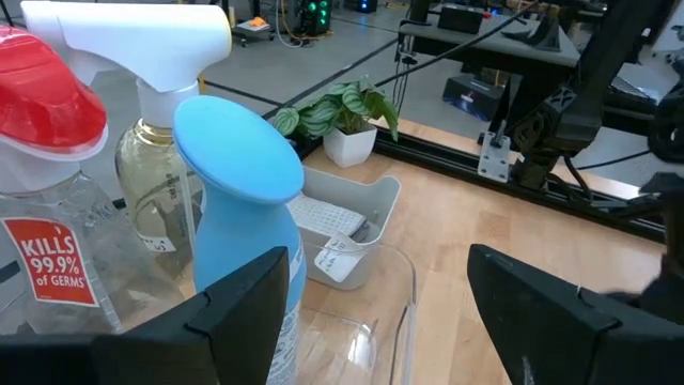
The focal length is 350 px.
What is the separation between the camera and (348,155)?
22.94 inches

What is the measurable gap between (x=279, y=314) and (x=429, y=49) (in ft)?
3.25

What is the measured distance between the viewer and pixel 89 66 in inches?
6.38

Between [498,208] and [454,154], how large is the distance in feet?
0.45

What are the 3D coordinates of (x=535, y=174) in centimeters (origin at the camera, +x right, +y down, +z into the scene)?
(30.9, -3.5, 55.7)

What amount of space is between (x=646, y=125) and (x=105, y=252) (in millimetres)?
1103

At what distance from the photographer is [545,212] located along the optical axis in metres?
0.55

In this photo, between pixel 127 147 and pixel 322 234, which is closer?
pixel 127 147

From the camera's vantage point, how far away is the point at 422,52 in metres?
0.97

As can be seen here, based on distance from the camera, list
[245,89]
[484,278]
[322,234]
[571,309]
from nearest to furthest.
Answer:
[571,309], [484,278], [322,234], [245,89]

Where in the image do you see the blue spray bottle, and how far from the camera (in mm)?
(241, 160), 136 mm

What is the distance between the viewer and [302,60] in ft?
11.89

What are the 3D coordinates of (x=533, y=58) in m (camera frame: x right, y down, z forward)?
(0.464, -0.339, 0.843)

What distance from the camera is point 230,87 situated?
2.89 meters

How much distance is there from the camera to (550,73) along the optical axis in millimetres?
849

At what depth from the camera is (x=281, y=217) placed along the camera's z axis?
0.514ft

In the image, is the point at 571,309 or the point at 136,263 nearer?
the point at 571,309

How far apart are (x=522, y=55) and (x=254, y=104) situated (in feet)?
7.27
